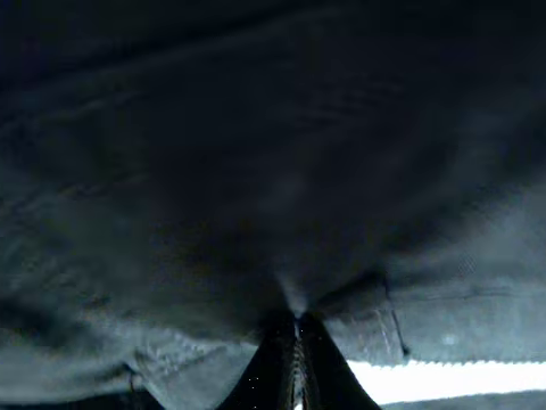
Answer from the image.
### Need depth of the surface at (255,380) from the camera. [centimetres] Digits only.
6.2

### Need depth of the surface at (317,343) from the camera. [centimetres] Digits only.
7.5

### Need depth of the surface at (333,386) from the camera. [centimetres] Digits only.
5.9

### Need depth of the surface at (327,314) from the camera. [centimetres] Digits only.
11.3

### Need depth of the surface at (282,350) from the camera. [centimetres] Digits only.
7.4

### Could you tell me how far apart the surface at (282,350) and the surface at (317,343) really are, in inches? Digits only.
0.3

